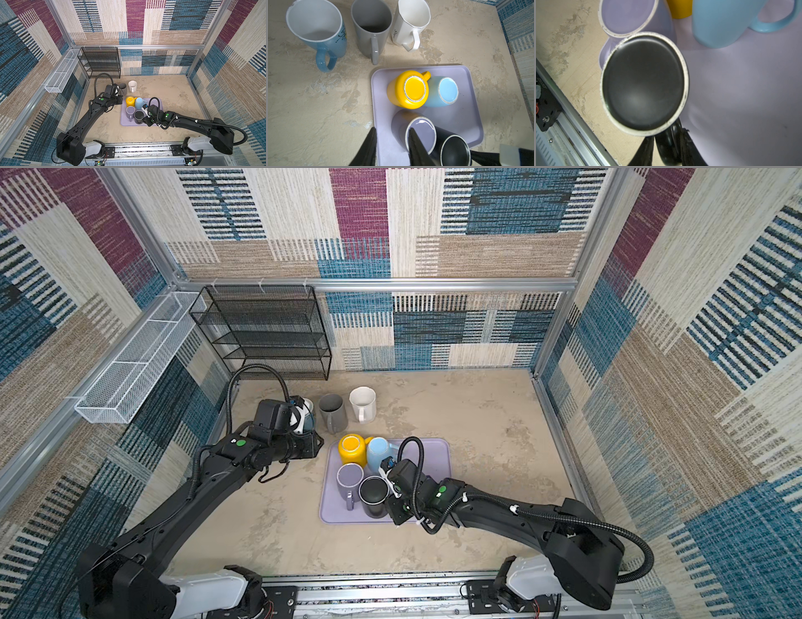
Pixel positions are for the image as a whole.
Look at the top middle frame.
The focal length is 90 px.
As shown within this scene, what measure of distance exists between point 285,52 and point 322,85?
0.113 m

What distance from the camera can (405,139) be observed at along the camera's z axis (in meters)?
0.182

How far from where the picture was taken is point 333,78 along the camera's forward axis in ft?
0.808

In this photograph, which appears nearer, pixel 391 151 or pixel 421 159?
pixel 421 159

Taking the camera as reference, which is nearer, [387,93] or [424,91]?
[424,91]

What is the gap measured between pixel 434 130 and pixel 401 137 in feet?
0.242

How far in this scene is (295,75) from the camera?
22.5cm

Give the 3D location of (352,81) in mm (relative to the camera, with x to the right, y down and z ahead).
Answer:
(-119, 3, 258)

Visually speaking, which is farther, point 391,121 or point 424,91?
point 391,121

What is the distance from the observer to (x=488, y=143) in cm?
35.2

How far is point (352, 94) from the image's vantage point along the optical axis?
25.2cm

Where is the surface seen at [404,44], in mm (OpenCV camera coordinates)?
(27, -98, 275)

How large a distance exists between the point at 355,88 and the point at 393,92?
0.379 ft

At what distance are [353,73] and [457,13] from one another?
1.704 feet

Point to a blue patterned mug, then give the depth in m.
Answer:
(315, 28), 0.210 m

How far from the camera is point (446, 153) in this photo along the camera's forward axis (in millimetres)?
194

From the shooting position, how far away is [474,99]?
13.98 inches

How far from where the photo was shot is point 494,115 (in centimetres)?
38.4
